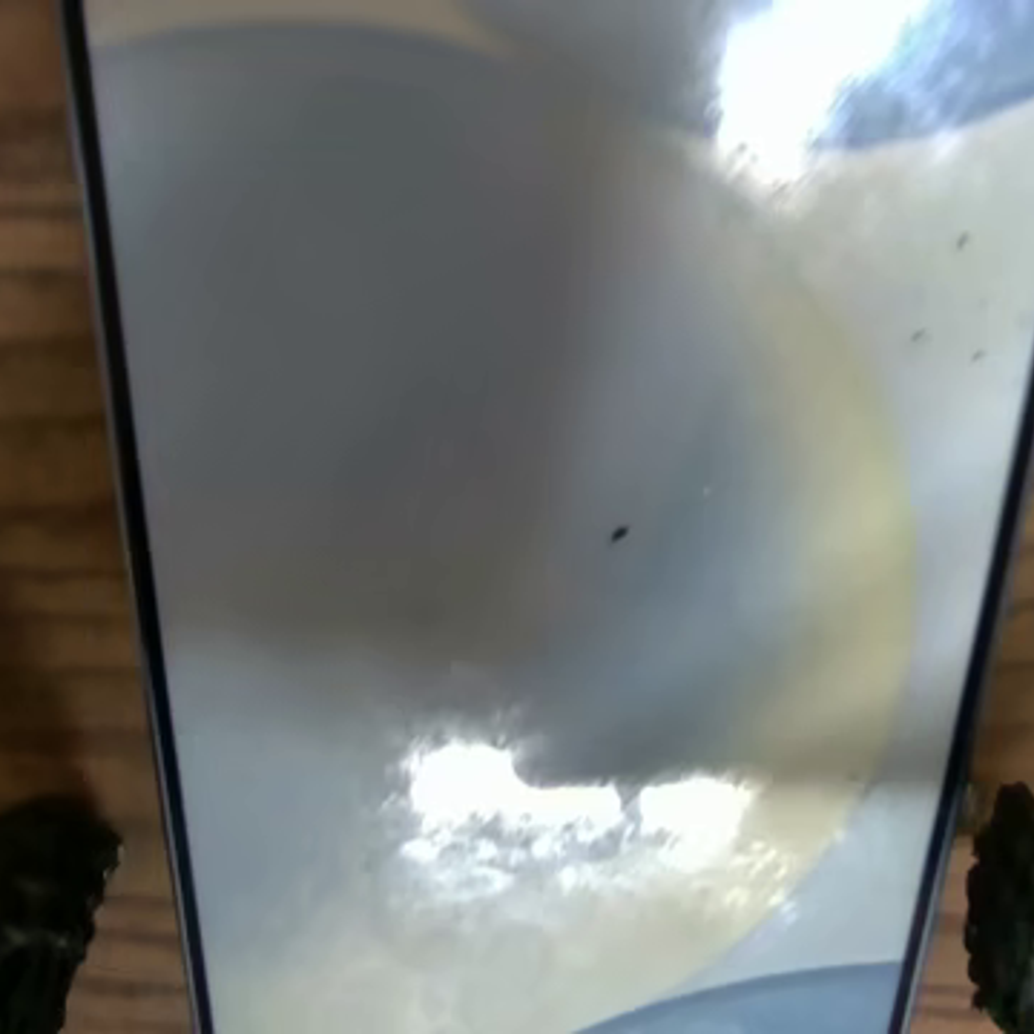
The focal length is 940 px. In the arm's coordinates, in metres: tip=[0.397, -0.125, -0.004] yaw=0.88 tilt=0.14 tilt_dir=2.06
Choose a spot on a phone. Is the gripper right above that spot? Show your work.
Phone: pixel (584, 274)
Going straight down, the gripper lands at: (535, 848)
Error right in the picture ≈ 0.003 m
Error up in the picture ≈ 0.057 m
Picture right, in the arm's axes = (cos(yaw), sin(yaw)) = (cos(0.88), sin(0.88)) = (0.637, 0.771)
Picture up, in the arm's axes = (-sin(yaw), cos(yaw)) = (-0.771, 0.637)
Move = error right × picture right + error up × picture up = 0.003 × (0.637, 0.771) + 0.057 × (-0.771, 0.637) = (-0.042, 0.039) m
New position = tip + move = (0.397, -0.125) + (-0.042, 0.039) = (0.355, -0.086) m
Length of the move = √((-0.042)² + 0.039²) = 0.057 m
Lined up (within 0.02 m)? 0.057 ≥ 0.02, so no
